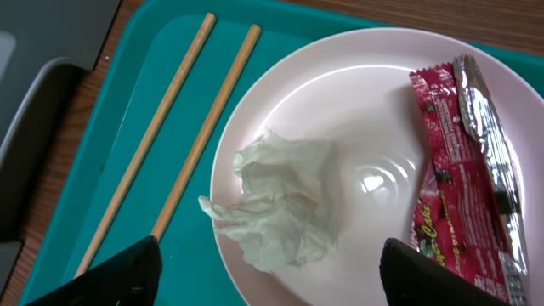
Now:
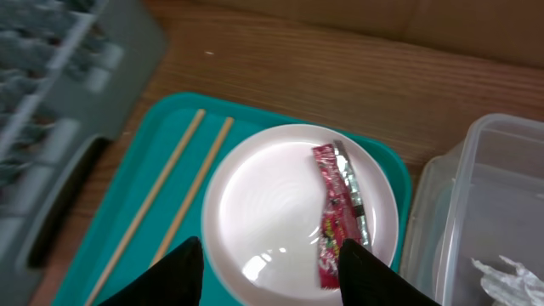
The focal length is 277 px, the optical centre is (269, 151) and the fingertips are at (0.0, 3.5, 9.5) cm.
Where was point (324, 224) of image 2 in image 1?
[419, 213]
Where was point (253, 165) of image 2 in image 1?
[293, 106]
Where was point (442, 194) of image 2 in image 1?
out of view
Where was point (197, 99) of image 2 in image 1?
out of view
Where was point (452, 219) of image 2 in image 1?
out of view
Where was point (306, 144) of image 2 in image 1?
[391, 68]
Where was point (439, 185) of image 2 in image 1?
out of view
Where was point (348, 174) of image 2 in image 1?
[489, 127]
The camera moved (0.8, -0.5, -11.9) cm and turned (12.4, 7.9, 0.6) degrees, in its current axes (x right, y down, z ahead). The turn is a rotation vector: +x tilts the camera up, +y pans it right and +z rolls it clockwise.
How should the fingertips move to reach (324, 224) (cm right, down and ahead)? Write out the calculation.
Same point in image 1: (419, 213)
Lens distortion: small
Corrected for the turn = (419, 213) rotated by (-12.4, -7.9, -0.6) degrees = (382, 272)
Shift in x = 382 - 324 = 58 px
Pixels from centre = 382 - 269 = 113 px
Depth = (focal length * move right - pixels from centre * move ahead) / shift = (277 * 0.8 - 113 * (-11.9)) / 58 = (221.6 - (-1344.7)) / 58 = 1566.3 / 58 = 27.0 cm
Right of the camera = (x - centre x) * depth / focal length = (324 - 269) * 27.0 / 277 = 5.4 cm
Down from the camera = (y - centre y) * depth / focal length = (224 - 151) * 27.0 / 277 = 7.1 cm
From the fingertips = (right, down, depth) - fingertips = (5.4, 7.1, 27.0) - (0.0, 3.5, 9.5) = (5.4, 3.6, 17.5) cm
Between the fingers? no
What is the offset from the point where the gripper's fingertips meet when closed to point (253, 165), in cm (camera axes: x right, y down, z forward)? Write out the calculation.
Same point in image 1: (293, 106)
Lens distortion: small
Corrected for the turn = (293, 106) rotated by (-12.4, -7.9, -0.6) degrees = (254, 166)
Shift in x = 254 - 253 = 1 px, too small to triangulate
Estimated depth: about 29.2 cm
Right of the camera = (x - centre x) * depth / focal length = (253 - 269) * 29.2 / 277 = -1.7 cm
Down from the camera = (y - centre y) * depth / focal length = (165 - 151) * 29.2 / 277 = 1.5 cm
From the fingertips = (right, down, depth) - fingertips = (-1.7, 1.5, 29.2) - (0.0, 3.5, 9.5) = (-1.7, -2.0, 19.7) cm
Between the fingers? no
